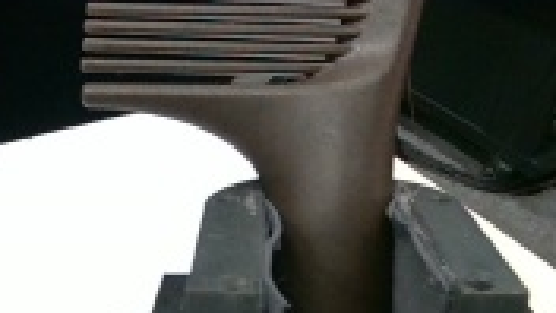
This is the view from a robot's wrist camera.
### Looking at this photo, what's the depth of pixel column 393, row 254? A rough figure will do.
About 9 centimeters

### Is the camera closer to pixel column 491, row 105 than to pixel column 169, row 131?
No

### Which is the closer of the two, pixel column 431, row 150 or pixel column 383, row 263?
Pixel column 383, row 263

### From this vantage point, how far off is pixel column 443, row 226? A rough figure will do.
About 9 centimeters

